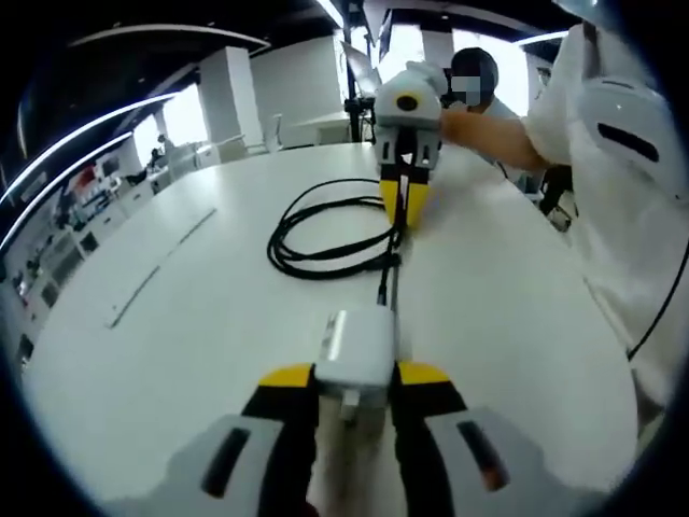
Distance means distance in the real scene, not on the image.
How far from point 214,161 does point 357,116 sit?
98.48 inches

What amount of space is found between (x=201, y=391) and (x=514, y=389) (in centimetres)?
22.3

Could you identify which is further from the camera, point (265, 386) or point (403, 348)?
point (403, 348)

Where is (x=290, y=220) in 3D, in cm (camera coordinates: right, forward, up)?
(-7.8, 29.2, 5.0)

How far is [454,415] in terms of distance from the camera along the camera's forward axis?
0.057 meters

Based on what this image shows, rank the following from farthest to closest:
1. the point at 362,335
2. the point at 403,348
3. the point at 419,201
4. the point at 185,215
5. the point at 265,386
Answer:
the point at 185,215 → the point at 419,201 → the point at 403,348 → the point at 362,335 → the point at 265,386

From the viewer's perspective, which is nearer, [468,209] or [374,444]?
[374,444]

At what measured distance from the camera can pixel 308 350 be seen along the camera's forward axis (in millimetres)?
151

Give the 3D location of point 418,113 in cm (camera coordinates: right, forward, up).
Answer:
(7.5, 20.2, 15.7)

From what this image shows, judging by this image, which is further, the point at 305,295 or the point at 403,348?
the point at 305,295

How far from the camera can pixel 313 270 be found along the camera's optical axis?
210mm

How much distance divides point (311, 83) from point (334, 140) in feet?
8.157

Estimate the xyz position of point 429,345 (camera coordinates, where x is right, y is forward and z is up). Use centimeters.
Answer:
(5.5, 14.2, -6.0)

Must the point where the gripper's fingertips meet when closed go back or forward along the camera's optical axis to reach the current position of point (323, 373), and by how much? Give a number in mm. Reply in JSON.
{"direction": "back", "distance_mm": 34}

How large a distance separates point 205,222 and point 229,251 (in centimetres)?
15.4

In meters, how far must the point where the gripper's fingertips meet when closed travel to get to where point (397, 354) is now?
0.041

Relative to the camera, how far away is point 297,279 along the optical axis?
21.0 cm

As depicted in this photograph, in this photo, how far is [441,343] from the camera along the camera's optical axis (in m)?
0.141

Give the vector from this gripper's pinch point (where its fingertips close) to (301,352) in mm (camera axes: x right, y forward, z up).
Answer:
(-31, 25, -17)

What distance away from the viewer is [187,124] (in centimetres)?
321.0

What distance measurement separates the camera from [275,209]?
1.109ft

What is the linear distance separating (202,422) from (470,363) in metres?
0.193

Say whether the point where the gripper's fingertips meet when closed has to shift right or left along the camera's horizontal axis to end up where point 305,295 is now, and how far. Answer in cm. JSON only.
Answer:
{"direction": "left", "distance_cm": 3.6}

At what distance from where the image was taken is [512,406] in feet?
0.299

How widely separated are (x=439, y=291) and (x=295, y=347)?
0.402ft

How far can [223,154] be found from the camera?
2.600 metres

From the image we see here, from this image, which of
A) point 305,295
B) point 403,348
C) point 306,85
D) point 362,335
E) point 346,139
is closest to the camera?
point 362,335
